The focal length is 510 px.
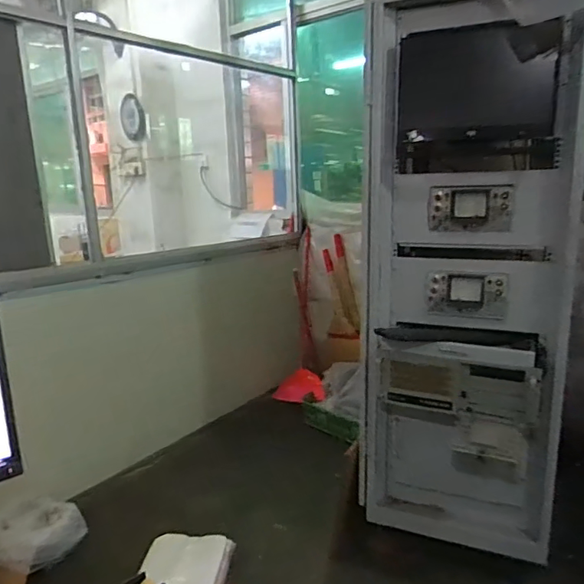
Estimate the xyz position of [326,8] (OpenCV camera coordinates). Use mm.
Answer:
(177, -1423, 2615)

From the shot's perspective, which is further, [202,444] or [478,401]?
[202,444]

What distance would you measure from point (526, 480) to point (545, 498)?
112mm

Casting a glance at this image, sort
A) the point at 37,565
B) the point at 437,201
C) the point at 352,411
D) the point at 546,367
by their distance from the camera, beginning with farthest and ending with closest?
the point at 352,411 > the point at 37,565 > the point at 437,201 > the point at 546,367

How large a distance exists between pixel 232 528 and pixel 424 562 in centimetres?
75.6

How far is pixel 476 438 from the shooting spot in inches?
60.50

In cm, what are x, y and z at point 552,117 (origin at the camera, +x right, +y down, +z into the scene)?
(66.2, -44.3, 130.1)

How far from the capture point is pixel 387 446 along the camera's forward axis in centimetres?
172.4

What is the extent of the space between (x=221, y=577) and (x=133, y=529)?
0.748m

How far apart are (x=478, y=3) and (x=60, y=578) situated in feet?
7.938

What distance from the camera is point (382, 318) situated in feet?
5.271

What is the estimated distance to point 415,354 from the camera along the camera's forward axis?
5.139 ft

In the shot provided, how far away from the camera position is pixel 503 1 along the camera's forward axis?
1.344 meters

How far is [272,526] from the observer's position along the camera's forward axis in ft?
6.559

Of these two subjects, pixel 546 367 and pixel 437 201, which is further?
pixel 437 201

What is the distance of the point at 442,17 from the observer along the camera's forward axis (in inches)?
59.88

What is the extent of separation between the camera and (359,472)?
5.940 ft

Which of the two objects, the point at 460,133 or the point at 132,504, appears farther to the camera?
the point at 132,504

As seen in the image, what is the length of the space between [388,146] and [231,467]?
4.670 ft

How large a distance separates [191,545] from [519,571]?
108.8 cm

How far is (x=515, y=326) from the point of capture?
183.7 centimetres

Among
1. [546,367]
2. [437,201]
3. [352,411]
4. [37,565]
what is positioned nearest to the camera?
[546,367]

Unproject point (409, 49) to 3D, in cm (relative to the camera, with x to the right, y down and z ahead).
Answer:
(39.9, -81.9, 174.7)
